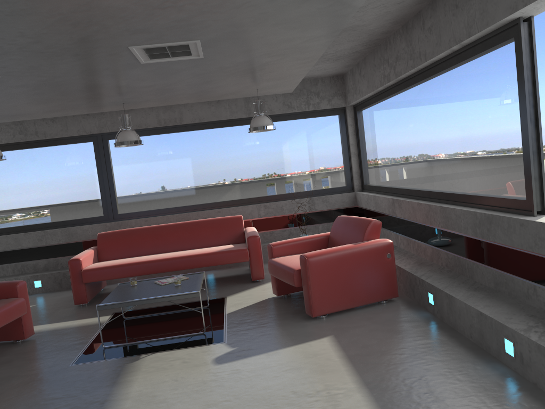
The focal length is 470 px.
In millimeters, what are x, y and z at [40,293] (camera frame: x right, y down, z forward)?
(-3711, 1424, 7539)

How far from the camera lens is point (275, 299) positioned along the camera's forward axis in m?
5.67

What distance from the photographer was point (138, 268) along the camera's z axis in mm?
6326

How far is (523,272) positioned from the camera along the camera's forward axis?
12.0ft

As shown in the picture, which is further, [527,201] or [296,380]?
[527,201]

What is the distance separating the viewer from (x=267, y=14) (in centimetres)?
333

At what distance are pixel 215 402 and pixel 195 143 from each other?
548 cm

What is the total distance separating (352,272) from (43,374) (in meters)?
3.02

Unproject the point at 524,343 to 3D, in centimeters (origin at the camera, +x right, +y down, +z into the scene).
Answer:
(164, 90, 308)

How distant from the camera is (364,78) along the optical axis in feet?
22.9

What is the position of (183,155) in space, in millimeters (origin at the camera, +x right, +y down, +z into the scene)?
(-1529, -835, 8096)

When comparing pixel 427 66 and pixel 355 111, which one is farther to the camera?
pixel 355 111

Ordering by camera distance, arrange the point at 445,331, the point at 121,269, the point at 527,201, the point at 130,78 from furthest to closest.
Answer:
the point at 121,269 → the point at 130,78 → the point at 445,331 → the point at 527,201

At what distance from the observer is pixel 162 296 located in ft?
15.3

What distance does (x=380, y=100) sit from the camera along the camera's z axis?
688cm

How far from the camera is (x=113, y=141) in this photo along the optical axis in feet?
26.1

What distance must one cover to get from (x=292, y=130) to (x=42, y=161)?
424cm

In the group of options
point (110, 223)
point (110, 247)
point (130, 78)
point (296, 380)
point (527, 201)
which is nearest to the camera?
point (296, 380)

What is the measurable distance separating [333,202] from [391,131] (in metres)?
1.97

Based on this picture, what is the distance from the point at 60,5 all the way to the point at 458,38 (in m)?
3.23

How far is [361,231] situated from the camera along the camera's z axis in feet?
16.9

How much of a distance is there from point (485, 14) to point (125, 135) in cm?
441

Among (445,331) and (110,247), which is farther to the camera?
(110,247)
